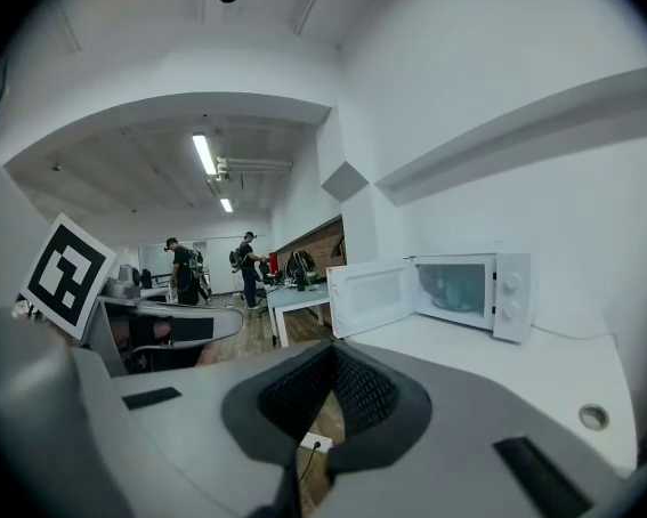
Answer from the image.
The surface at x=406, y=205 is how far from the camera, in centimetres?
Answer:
95 cm
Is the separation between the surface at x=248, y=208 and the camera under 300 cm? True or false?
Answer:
False
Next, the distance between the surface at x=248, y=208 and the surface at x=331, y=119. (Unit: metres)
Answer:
5.12 m
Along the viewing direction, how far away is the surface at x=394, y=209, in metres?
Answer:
1.02 m
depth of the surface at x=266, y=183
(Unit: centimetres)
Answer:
394 cm
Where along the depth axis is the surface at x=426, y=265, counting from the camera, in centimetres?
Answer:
63 cm
